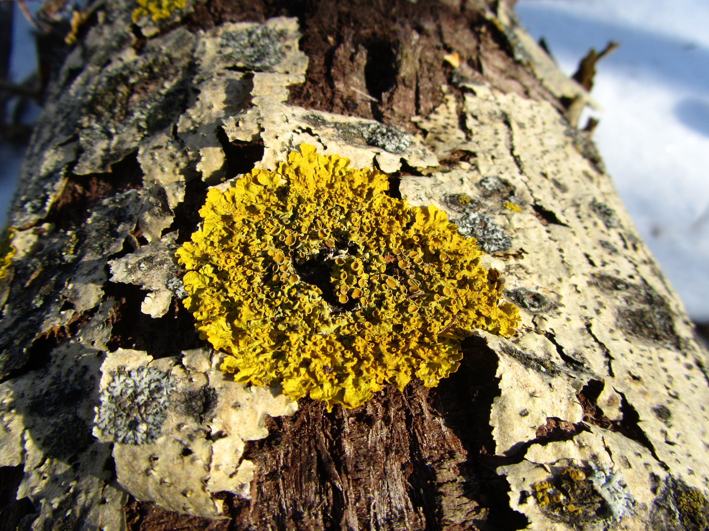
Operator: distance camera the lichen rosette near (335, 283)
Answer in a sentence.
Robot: The lichen rosette near (335, 283) lies at roughly 8.4 cm from the camera.
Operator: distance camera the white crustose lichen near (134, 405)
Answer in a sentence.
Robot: The white crustose lichen near (134, 405) lies at roughly 7.4 cm from the camera.
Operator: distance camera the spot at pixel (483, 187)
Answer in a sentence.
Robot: The spot at pixel (483, 187) lies at roughly 10.6 cm from the camera.
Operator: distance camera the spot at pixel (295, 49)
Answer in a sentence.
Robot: The spot at pixel (295, 49) lies at roughly 11.8 cm from the camera.
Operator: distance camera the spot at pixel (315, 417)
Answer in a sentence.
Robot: The spot at pixel (315, 417) lies at roughly 7.8 cm from the camera.
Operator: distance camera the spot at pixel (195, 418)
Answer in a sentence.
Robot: The spot at pixel (195, 418) lies at roughly 7.3 cm from the camera.
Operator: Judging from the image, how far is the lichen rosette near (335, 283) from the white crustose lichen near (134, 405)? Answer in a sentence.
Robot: The estimated distance from the white crustose lichen near (134, 405) to the lichen rosette near (335, 283) is 3.5 cm.
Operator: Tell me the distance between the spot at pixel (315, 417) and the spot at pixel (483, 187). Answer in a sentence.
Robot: Going straight from the spot at pixel (315, 417) to the spot at pixel (483, 187) covers 5.9 cm.
